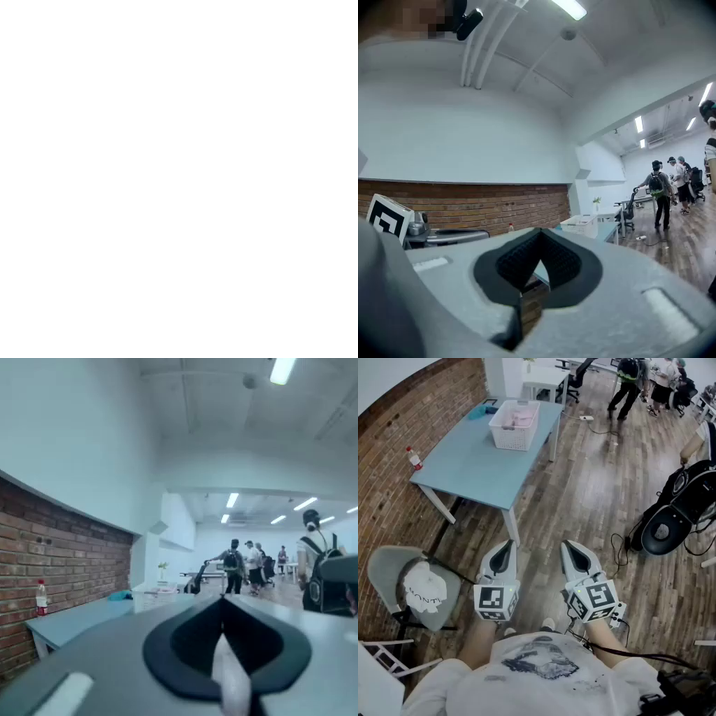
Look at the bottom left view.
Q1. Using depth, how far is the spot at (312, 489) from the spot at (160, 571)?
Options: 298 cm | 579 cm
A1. 298 cm

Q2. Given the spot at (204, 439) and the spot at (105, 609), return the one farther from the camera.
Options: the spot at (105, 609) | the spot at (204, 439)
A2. the spot at (204, 439)

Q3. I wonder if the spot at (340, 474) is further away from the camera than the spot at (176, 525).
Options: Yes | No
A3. No

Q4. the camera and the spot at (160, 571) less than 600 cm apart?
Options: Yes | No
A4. Yes

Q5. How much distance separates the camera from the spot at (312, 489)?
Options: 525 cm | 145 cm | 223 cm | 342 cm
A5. 145 cm

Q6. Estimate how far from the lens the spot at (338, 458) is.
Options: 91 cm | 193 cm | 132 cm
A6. 132 cm

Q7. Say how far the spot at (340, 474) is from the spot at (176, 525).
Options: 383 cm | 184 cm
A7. 383 cm

